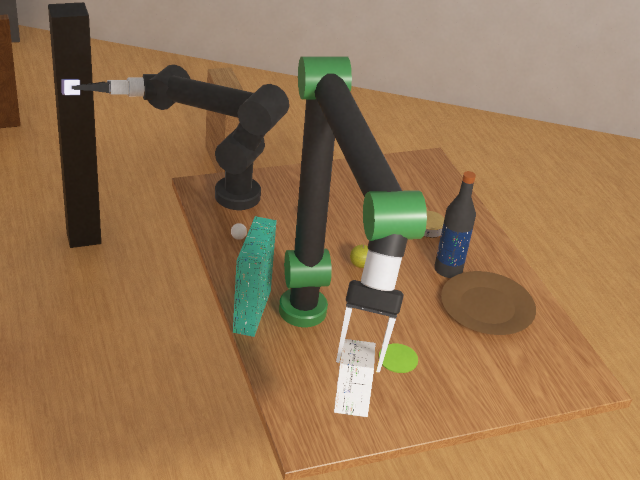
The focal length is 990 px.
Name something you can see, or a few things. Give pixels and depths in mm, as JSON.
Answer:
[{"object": "box", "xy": [355, 378], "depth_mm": 1784}, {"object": "plate", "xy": [488, 303], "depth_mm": 2516}]

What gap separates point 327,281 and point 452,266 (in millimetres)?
404

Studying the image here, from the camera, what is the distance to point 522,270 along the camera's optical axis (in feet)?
8.66

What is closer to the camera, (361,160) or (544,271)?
(361,160)

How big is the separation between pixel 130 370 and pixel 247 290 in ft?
4.52

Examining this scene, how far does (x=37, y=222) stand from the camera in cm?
410.2

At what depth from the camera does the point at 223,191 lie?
2.74 m

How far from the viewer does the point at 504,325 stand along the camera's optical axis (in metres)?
2.45

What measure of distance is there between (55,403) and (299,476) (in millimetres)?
1541

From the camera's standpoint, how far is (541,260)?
4.22 m

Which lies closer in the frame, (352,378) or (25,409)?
(352,378)

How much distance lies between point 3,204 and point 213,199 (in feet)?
5.75

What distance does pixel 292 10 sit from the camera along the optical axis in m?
5.06

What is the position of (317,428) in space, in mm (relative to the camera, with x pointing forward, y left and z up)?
(2144, 5, -407)

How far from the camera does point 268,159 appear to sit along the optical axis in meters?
4.63

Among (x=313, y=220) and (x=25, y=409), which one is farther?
(x=25, y=409)

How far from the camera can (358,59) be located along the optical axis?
16.890 feet

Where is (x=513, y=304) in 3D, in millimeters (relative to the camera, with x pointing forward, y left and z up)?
(2522, -491, -164)
